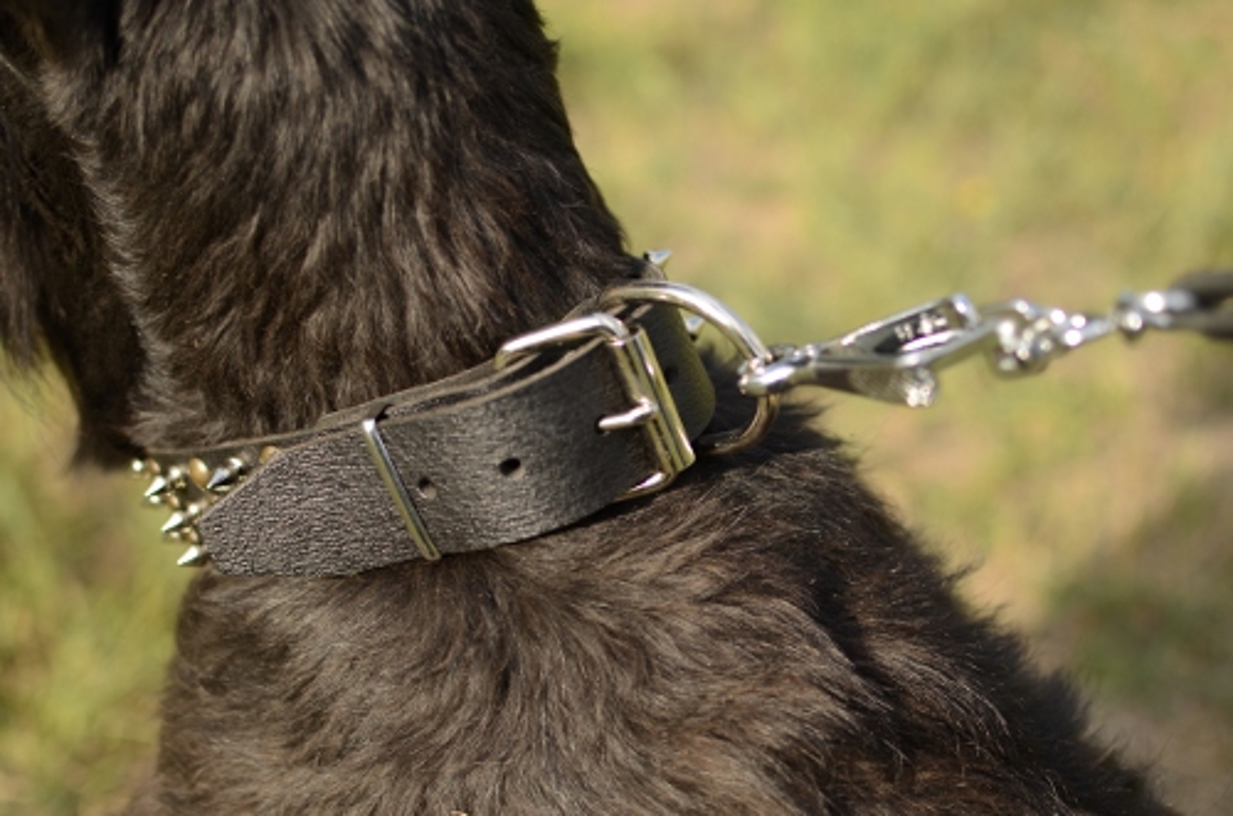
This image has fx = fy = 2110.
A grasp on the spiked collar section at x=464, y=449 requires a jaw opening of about 4.5cm.
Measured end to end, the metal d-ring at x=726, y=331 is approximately 4.9cm.
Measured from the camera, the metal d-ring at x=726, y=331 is 55.4cm away.
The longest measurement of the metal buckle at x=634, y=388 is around 5.0cm.
